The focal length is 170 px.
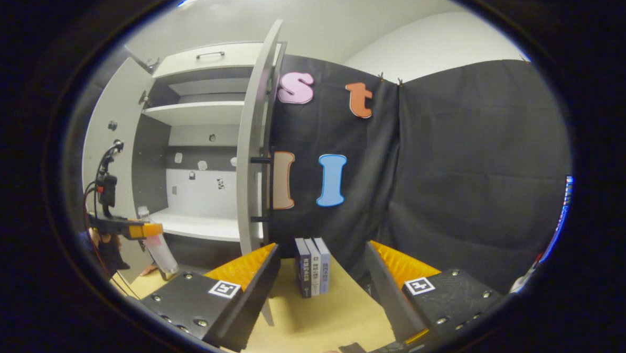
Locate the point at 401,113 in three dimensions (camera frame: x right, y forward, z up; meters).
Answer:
(0.542, 0.858, 0.439)

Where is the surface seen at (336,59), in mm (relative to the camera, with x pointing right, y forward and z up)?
(298, 1735, 1806)

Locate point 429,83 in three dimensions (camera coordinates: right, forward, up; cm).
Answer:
(65.7, 63.9, 59.7)

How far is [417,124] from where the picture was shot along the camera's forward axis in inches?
29.81

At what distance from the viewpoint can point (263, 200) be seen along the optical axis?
44.6 cm

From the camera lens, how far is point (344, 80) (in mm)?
821

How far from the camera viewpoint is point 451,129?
56.6cm

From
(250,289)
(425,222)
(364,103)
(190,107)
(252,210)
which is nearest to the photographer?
(250,289)

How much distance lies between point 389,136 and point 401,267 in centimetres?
92.8

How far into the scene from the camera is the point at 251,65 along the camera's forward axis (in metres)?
0.396

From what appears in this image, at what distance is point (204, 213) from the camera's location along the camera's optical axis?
58.6 cm

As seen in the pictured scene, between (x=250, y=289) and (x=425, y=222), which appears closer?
(x=250, y=289)

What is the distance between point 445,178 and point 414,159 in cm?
22.1

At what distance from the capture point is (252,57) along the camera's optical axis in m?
0.392

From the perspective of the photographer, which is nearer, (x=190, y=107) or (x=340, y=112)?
(x=190, y=107)

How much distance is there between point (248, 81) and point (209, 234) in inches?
24.48

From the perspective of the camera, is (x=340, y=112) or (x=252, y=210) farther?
(x=340, y=112)

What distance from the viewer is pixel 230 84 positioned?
49.3 centimetres

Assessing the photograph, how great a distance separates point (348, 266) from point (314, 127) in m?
1.033

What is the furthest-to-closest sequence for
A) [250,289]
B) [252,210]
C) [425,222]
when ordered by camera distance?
[425,222] > [252,210] > [250,289]

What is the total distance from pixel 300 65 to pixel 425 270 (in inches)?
41.30

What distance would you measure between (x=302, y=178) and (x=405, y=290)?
774 millimetres

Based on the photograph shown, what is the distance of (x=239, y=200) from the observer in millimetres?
208
